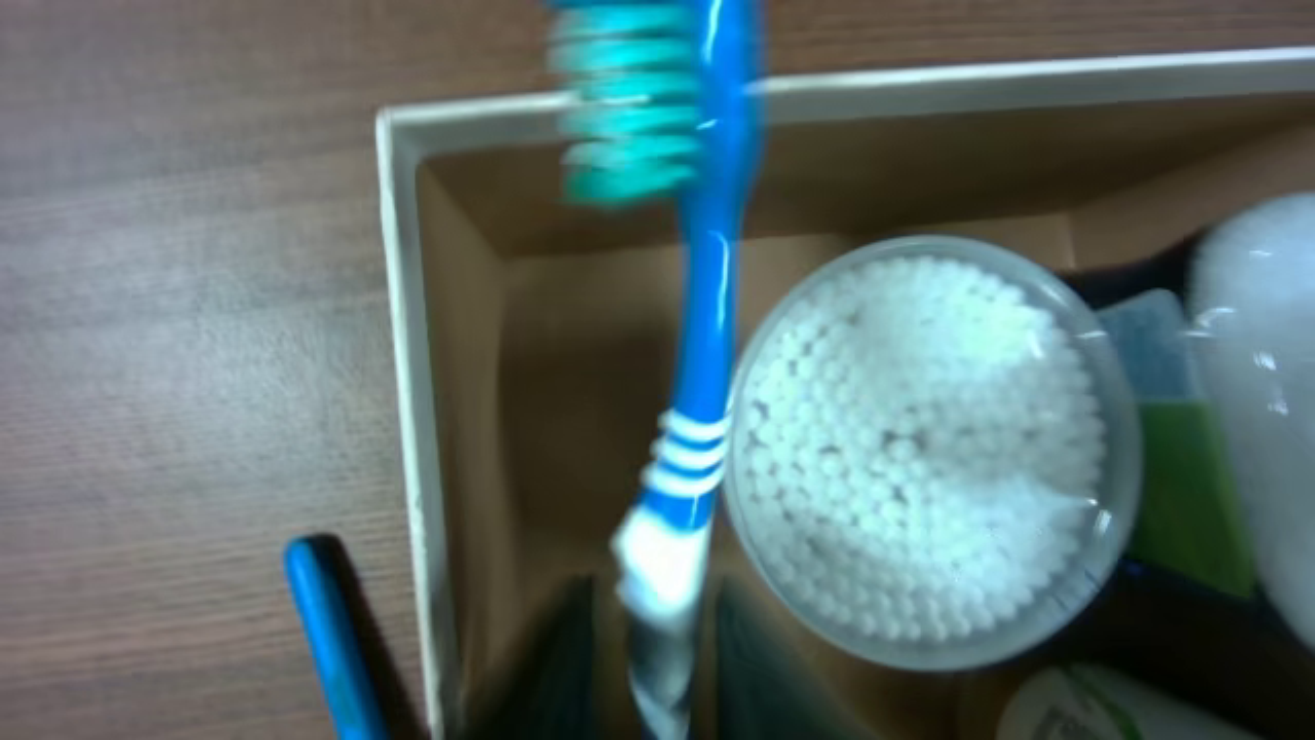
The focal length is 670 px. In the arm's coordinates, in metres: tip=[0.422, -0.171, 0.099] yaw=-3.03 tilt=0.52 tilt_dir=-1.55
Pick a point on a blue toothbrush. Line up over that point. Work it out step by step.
Blue toothbrush: pixel (340, 667)
Going straight down, the gripper lands at: (651, 607)
Offset right in the picture ≈ -0.084 m
Offset up in the picture ≈ -0.045 m
Picture right, in the arm's axes = (cos(yaw), sin(yaw)) = (cos(-3.03), sin(-3.03)) = (-0.994, -0.111)
Picture up, in the arm's axes = (-sin(yaw), cos(yaw)) = (0.111, -0.994)
Move = offset right × picture right + offset up × picture up = -0.084 × (-0.994, -0.111) + (-0.045) × (0.111, -0.994) = (0.079, 0.054) m
New position = tip + move = (0.422, -0.171) + (0.079, 0.054) = (0.501, -0.117) m
Distance to move = √(0.079² + 0.054²) = 0.096 m
Lined up before moving (within 0.02 m)? 0.096 ≥ 0.02, so no
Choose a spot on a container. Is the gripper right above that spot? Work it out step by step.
Container: pixel (1071, 161)
Going straight down, the gripper lands at: (651, 607)
Offset right in the picture ≈ 0.099 m
Offset up in the picture ≈ 0.087 m
Picture right, in the arm's axes = (cos(yaw), sin(yaw)) = (cos(-3.03), sin(-3.03)) = (-0.994, -0.111)
Picture up, in the arm's axes = (-sin(yaw), cos(yaw)) = (0.111, -0.994)
Move = offset right × picture right + offset up × picture up = 0.099 × (-0.994, -0.111) + 0.087 × (0.111, -0.994) = (-0.089, -0.097) m
New position = tip + move = (0.422, -0.171) + (-0.089, -0.097) = (0.333, -0.268) m
Distance to move = √((-0.089)² + (-0.097)²) = 0.132 m
Lined up (within 0.02 m)? 0.132 ≥ 0.02, so no
